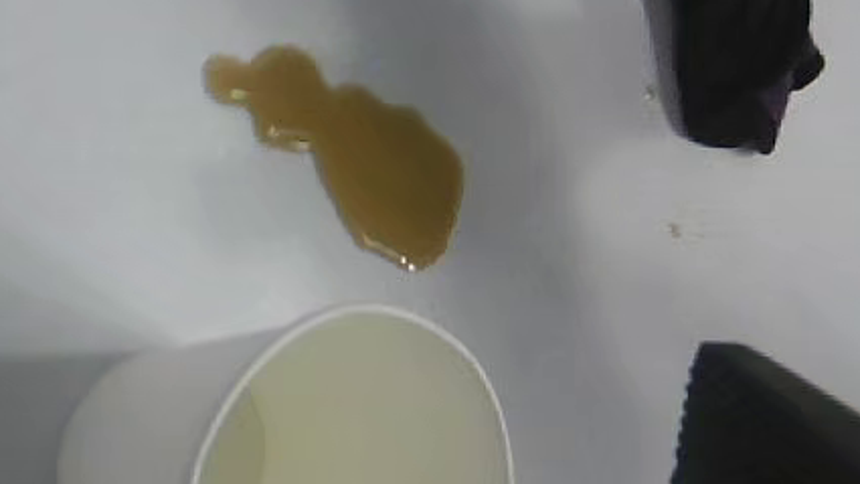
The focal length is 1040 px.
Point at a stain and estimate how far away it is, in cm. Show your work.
Location: (389, 171)
Endpoints: (263, 51), (448, 238)
Size in pixels = √((448 - 263)² + (238 - 51)²) = 263 px
Physical size ≈ 7.4 cm
Depth = focal length · physical size / size in pixels = 1040 · 7.4 / 263 = 29.3 cm
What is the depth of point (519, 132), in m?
0.315
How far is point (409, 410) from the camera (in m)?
0.212
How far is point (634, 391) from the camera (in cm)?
33.0
